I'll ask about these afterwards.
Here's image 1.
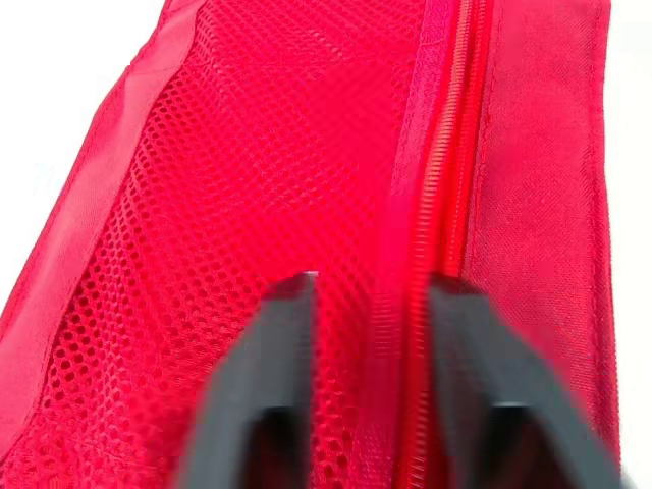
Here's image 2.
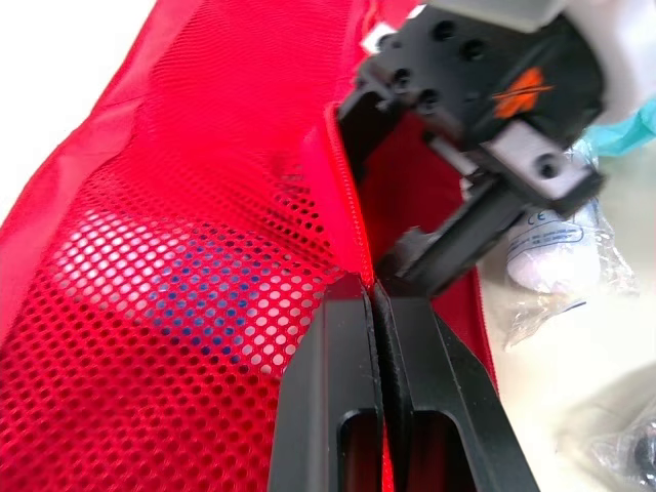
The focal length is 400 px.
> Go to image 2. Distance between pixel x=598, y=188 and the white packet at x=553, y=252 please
2.7 inches
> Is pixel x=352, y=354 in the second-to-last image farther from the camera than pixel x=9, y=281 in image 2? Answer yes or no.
no
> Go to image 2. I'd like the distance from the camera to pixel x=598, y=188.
3.8 inches
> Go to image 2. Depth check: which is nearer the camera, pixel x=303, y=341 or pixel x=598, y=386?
pixel x=303, y=341
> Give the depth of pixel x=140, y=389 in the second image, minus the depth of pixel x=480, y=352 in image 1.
2.0 inches
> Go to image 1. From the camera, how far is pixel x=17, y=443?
4.2 inches
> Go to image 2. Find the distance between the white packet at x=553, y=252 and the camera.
6.2 inches
